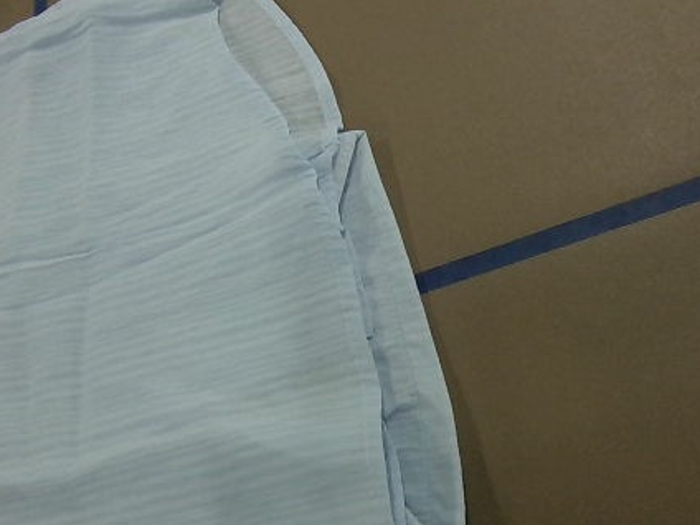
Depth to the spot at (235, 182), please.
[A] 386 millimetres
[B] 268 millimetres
A

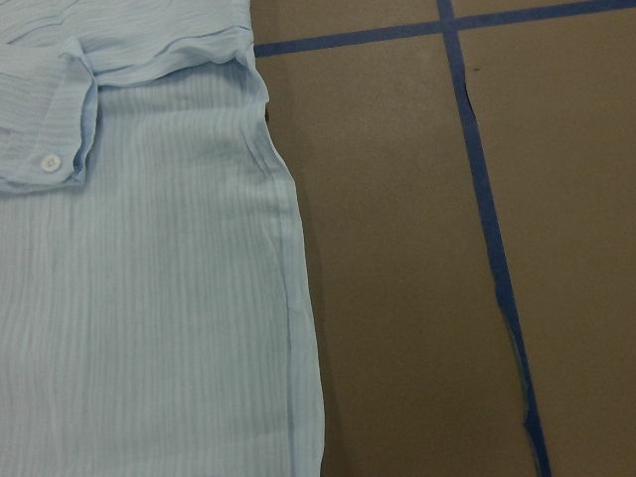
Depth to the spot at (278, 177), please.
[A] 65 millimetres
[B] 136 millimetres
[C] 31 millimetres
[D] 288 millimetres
D

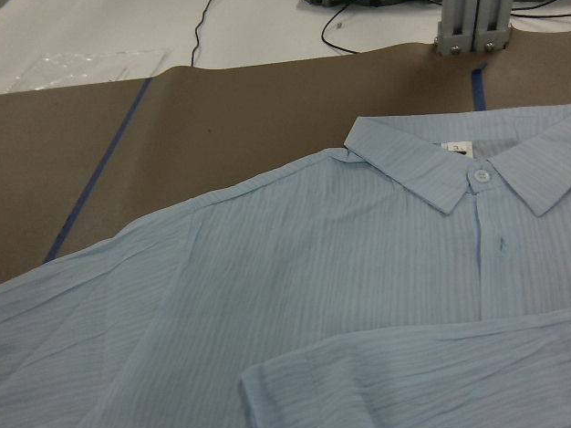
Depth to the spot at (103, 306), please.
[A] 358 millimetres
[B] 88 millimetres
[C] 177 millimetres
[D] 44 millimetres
A

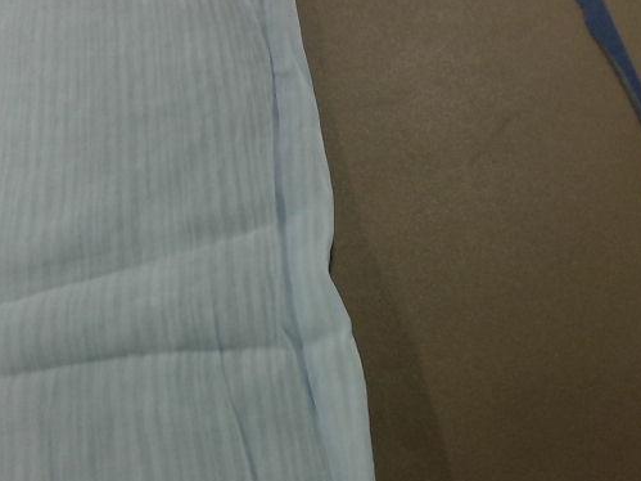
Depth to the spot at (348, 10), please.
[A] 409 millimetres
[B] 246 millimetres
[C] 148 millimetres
B

